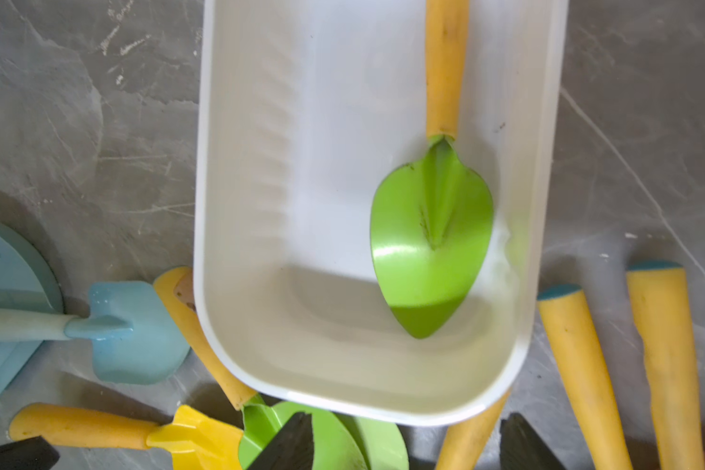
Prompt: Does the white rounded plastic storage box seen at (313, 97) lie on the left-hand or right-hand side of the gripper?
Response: left

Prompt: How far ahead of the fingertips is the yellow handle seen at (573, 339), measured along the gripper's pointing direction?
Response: roughly 0.071 meters

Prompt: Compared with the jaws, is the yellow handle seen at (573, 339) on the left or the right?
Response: right

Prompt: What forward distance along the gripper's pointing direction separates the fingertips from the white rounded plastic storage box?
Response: roughly 0.169 meters

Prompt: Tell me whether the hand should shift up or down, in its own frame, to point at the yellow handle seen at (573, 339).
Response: down

